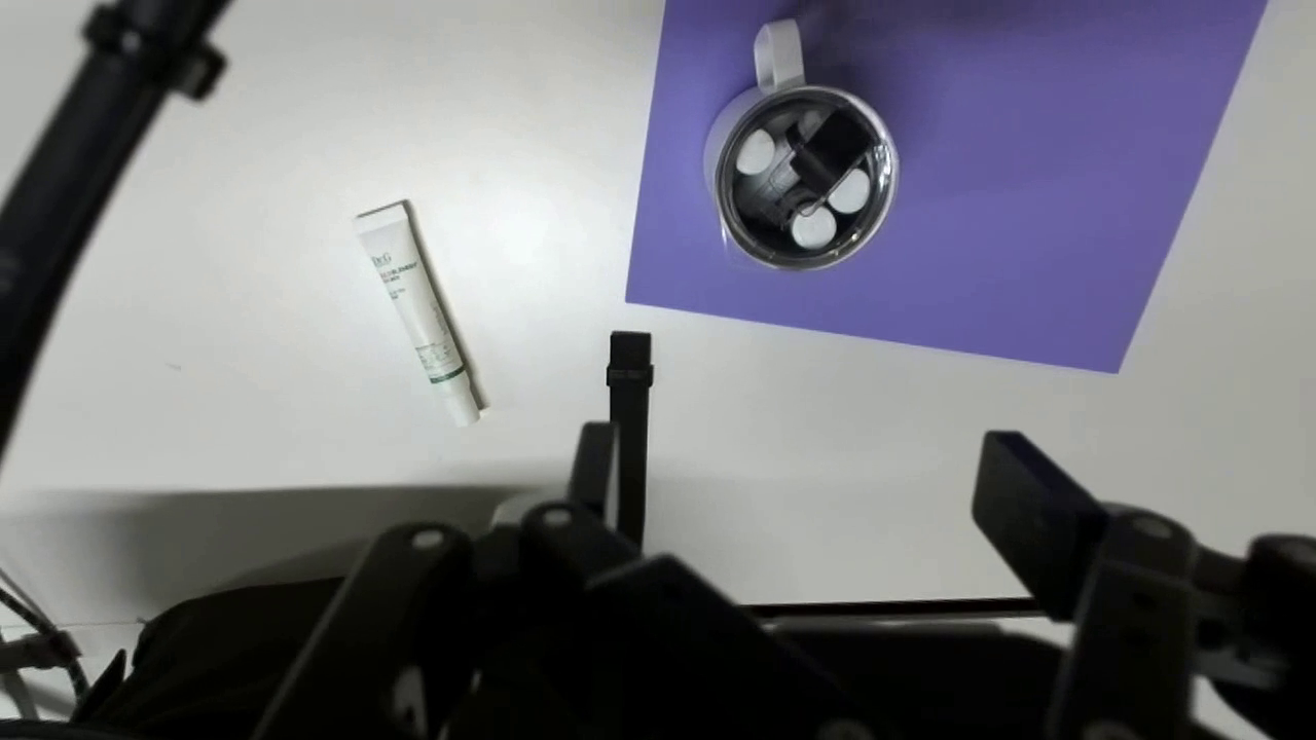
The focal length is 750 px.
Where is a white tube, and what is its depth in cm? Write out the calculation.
Pixel: (416, 307)
Endpoints: (377, 210), (457, 425)
Size in pixels = √((457 − 377)² + (425 − 210)²) = 229 px
Real size ≈ 14.1 cm
Depth = focal length × real size ÷ size in pixels = 750 × 14.1 ÷ 229 = 46.2 cm
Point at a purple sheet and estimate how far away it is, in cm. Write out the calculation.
Pixel: (1007, 226)
Endpoints: (651, 111), (1194, 187)
Size in pixels = √((1194 − 651)² + (187 − 111)²) = 548 px
Real size ≈ 32.9 cm
Depth = focal length × real size ÷ size in pixels = 750 × 32.9 ÷ 548 = 45.0 cm
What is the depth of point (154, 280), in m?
0.470
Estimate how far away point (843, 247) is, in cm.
37.1
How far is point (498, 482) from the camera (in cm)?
52.9
